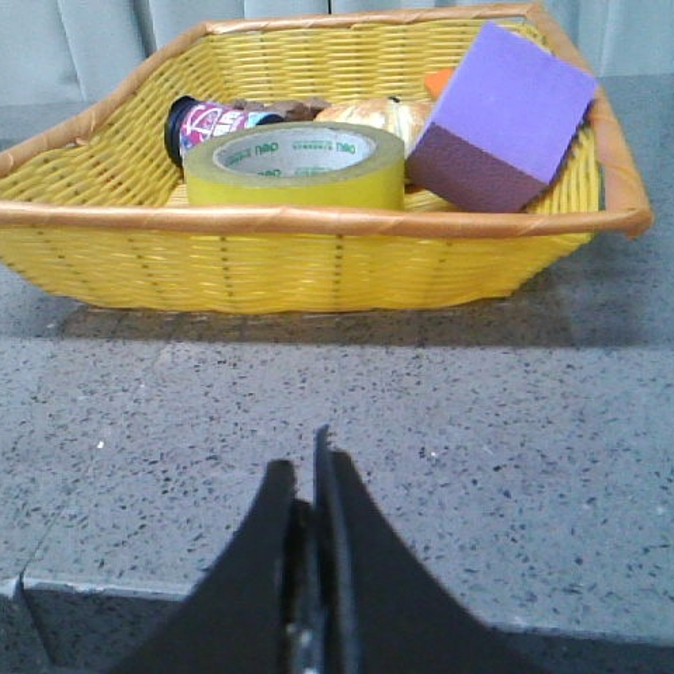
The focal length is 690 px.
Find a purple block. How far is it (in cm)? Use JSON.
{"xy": [499, 118], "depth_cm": 31.4}
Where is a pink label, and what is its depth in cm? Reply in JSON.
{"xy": [221, 118], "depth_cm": 44.2}
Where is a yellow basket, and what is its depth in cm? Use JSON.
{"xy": [275, 259], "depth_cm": 28.2}
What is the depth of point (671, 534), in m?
0.194
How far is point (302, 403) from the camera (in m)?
0.259
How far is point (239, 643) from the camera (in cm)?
6.6
